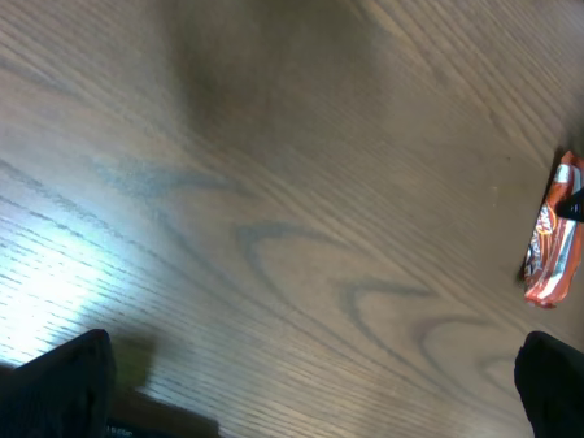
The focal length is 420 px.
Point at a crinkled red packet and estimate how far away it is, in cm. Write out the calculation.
Position in the image: (554, 248)
Edge pixels: (537, 306), (583, 161)
Size in the image = sqrt((583 - 537)^2 + (306 - 161)^2) = 152 px
Physical size: about 17.5 cm
Depth = focal length * physical size / size in the image = 420 * 17.5 / 152 = 48.4 cm
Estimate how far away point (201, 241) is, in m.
0.340
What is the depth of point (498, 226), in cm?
45.4
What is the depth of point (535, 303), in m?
0.487
